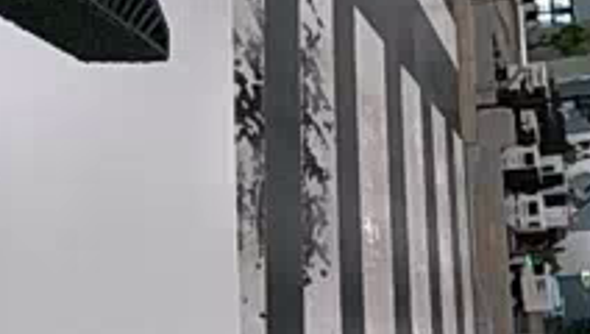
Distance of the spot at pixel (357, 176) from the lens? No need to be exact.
3.3 m.
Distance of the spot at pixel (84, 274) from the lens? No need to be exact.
0.5 m.
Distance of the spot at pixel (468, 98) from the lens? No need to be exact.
6.6 m.
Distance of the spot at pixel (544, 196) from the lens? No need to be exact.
9.1 m.
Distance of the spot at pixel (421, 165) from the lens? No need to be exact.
4.7 m.
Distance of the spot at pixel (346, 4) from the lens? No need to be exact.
3.5 m.
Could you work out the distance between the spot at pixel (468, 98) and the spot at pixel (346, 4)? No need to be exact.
3.6 m.
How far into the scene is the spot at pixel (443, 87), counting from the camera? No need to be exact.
5.8 m.
